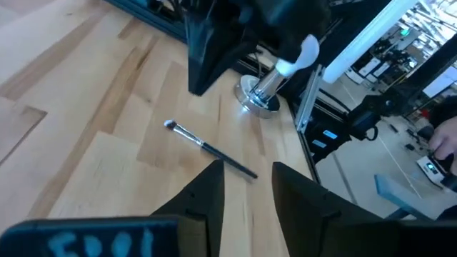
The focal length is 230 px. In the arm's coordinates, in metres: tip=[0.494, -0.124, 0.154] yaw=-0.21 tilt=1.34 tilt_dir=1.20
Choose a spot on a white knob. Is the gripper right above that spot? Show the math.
White knob: at (307, 53)
Where the gripper would land: below the picture
Gap right in the picture ~ 0.114 m
Gap up in the picture ~ 0.291 m
Picture right, in the arm's axes = (cos(yaw), sin(yaw)) = (cos(-0.21), sin(-0.21)) = (0.978, -0.208)
Picture up, in the arm's axes = (-sin(yaw), cos(yaw)) = (0.208, 0.978)
Move = gap right * picture right + gap up * picture up = 0.114 * (0.978, -0.208) + 0.291 * (0.208, 0.978) = (0.172, 0.261) m
Goal = tip + move = (0.494, -0.124) + (0.172, 0.261) = (0.666, 0.137) m
Length of the move = sqrt(0.172**2 + 0.261**2) = 0.313 m
Lined up (within 0.02 m)? 0.313 >= 0.02, so no
